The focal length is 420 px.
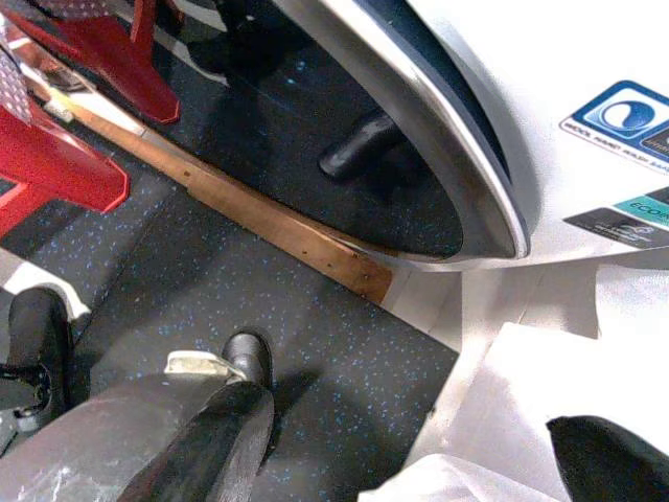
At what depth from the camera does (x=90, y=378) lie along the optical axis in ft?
1.81

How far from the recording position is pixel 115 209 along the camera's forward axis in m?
0.58

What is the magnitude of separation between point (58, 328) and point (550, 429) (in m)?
0.61

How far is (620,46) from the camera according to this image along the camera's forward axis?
10.8cm

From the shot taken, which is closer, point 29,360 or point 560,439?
point 560,439

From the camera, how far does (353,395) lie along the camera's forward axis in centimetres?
58.3

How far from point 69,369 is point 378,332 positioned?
412 mm

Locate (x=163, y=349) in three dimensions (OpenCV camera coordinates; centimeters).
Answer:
(-22.9, 13.6, 56.4)

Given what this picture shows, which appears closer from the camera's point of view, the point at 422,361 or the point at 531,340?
the point at 531,340

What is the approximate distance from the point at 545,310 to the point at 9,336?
24.15 inches

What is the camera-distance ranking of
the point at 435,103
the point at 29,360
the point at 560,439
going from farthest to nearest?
the point at 29,360 > the point at 435,103 > the point at 560,439

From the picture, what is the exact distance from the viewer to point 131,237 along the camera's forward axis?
578 millimetres

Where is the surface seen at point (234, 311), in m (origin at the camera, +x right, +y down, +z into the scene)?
(-0.137, 0.086, 0.578)

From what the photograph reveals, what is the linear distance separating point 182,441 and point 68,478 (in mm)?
82

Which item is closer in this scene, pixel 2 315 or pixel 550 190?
pixel 550 190

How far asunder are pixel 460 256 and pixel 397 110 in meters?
0.16

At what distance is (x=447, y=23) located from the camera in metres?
0.12

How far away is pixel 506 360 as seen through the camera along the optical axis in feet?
0.92

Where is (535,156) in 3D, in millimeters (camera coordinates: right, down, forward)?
(77, -35, 162)

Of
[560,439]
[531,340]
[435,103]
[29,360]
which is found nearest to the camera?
[560,439]

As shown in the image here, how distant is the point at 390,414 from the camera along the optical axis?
578 mm

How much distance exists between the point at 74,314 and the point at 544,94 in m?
0.61

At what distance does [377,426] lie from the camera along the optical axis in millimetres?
577
